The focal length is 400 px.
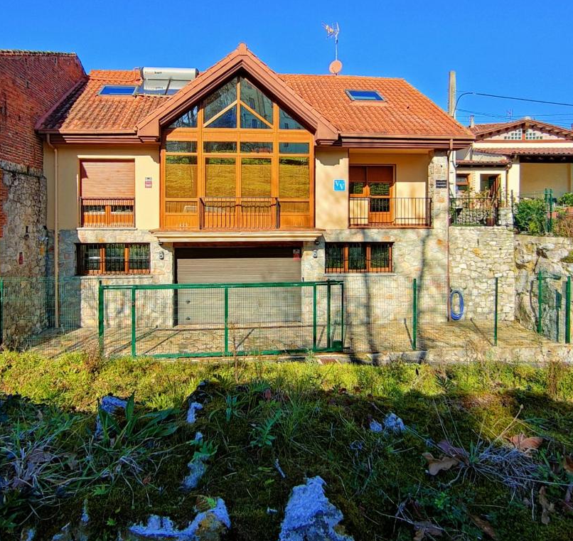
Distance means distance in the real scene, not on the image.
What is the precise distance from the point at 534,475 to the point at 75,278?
12.5m

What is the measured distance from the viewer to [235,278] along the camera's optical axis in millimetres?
13164

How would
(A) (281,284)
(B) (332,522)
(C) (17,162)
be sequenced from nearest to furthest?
(B) (332,522), (A) (281,284), (C) (17,162)

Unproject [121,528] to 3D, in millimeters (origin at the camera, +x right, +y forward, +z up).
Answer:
(-1064, 2573, -1669)

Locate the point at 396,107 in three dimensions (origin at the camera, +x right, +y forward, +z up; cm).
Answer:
(415, 1503, 615)

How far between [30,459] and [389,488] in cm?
279

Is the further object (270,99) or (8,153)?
(270,99)

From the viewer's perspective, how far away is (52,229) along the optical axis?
1238 centimetres

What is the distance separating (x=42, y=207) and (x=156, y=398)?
929cm

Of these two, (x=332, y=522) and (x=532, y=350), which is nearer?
(x=332, y=522)

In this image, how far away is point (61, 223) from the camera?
12.4 meters

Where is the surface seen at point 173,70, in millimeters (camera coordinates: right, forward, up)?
(-4245, 14913, 7509)

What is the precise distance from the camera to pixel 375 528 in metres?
2.71

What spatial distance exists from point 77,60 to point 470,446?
17.9 metres

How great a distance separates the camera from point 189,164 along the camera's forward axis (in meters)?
12.3

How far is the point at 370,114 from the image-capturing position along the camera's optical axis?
14.3m

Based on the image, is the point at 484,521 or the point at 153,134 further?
the point at 153,134

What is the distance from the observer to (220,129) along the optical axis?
12348 millimetres

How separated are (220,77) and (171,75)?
13.3ft

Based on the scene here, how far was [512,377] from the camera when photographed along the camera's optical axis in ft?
22.1

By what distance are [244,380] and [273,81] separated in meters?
9.64

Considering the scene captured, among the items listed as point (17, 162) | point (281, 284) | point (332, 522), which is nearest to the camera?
point (332, 522)

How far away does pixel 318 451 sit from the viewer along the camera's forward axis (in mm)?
3465
